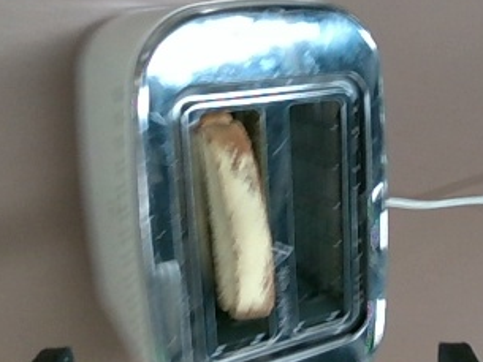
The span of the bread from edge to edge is 0.029m.
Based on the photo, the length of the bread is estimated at 0.113m.
